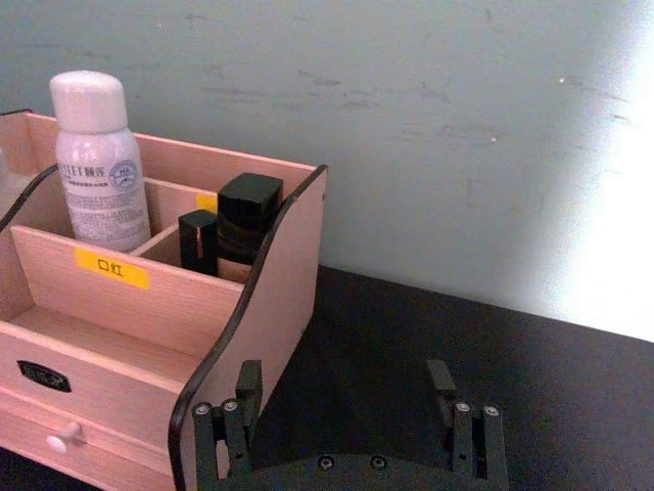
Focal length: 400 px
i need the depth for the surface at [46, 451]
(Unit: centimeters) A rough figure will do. ~22 cm.
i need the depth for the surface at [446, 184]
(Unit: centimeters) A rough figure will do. ~37 cm.
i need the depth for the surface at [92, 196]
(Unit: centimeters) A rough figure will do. ~23 cm.
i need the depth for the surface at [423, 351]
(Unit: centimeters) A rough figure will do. ~33 cm.
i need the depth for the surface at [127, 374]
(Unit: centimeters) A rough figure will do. ~17 cm.
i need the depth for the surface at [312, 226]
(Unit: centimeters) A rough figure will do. ~28 cm.
